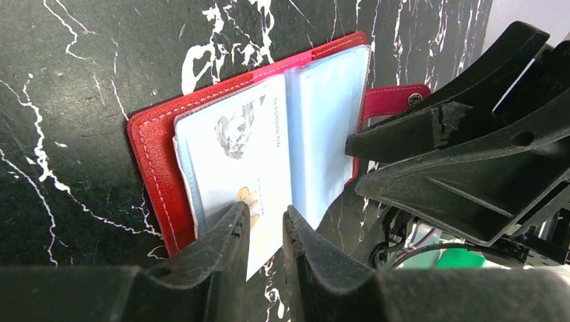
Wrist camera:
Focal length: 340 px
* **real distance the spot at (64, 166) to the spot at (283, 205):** 11 centimetres
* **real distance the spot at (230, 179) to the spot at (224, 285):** 7 centimetres
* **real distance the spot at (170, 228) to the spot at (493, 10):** 59 centimetres
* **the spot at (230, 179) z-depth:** 14 centimetres
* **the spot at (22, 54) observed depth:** 8 centimetres
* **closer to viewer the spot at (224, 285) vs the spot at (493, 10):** the spot at (224, 285)
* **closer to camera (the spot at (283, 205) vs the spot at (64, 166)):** the spot at (64, 166)
